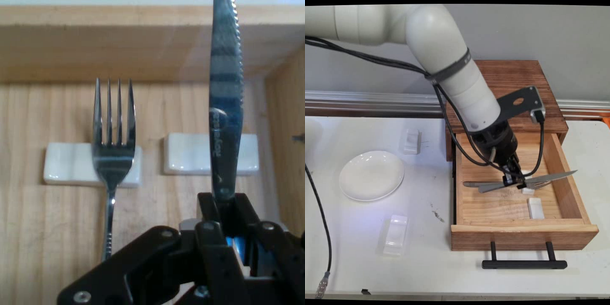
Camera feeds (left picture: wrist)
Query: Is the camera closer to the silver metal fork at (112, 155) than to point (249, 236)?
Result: no
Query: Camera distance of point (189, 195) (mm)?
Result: around 311 millimetres
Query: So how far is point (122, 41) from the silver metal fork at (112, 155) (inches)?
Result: around 3.3 inches
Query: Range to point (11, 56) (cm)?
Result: around 27.6 centimetres
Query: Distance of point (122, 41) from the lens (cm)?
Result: around 25.9 centimetres
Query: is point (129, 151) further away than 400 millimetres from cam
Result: no
